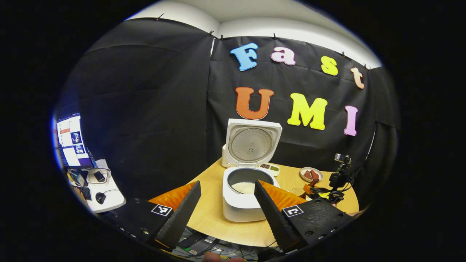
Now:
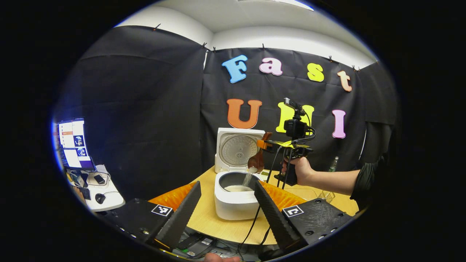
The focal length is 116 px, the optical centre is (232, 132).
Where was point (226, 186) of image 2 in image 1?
[234, 183]
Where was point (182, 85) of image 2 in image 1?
[188, 73]
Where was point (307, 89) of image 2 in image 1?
[321, 81]
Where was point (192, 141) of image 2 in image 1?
[197, 132]
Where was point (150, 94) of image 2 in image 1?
[152, 83]
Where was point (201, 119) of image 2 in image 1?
[208, 108]
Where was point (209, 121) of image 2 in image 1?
[216, 110]
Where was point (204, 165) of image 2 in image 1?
[209, 157]
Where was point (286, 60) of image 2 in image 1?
[299, 50]
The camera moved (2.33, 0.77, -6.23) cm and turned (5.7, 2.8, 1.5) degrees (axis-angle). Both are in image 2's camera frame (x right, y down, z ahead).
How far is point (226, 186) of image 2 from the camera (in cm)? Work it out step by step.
Match in image 1: (234, 183)
Lens distortion: too large to triangulate
Depth ≈ 53.4 cm
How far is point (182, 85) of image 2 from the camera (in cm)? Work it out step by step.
Match in image 1: (188, 73)
Lens distortion: too large to triangulate
Depth ≈ 81.1 cm
